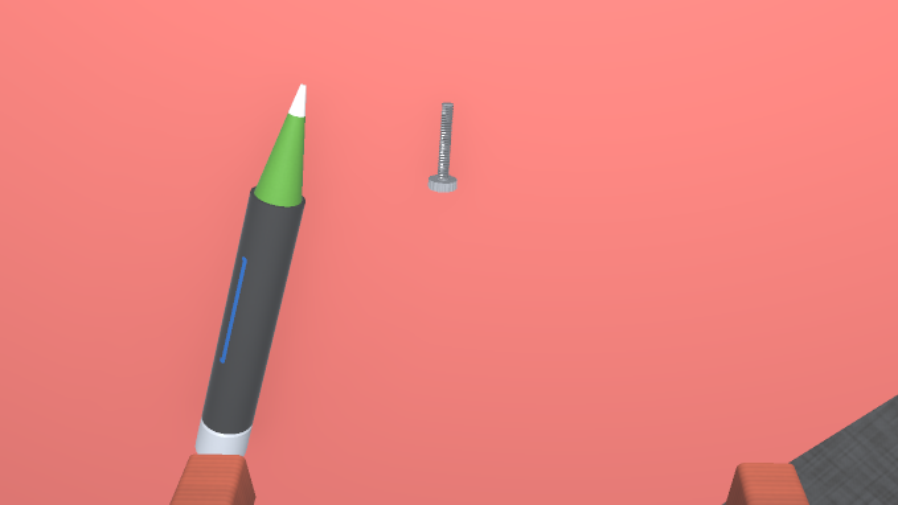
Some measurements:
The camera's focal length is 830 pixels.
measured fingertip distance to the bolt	10.2 centimetres
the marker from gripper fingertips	10.9 centimetres
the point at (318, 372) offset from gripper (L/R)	left: 4.7 centimetres
